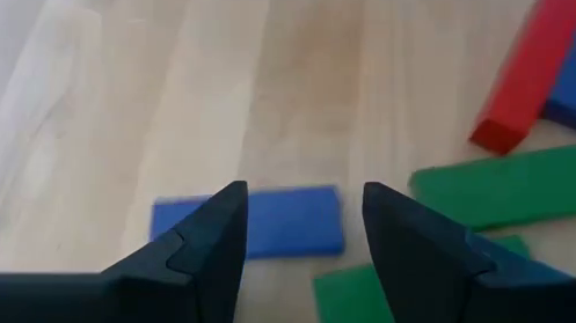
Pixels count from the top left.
How much reach is still needed along the approach axis to get level with the blue bar at pixel (286, 224)? Answer: About 2.6 cm
To aim at the blue bar at pixel (286, 224), where should the TCP go, across and up or down? Answer: Left: 0.4 cm / down: 2.3 cm
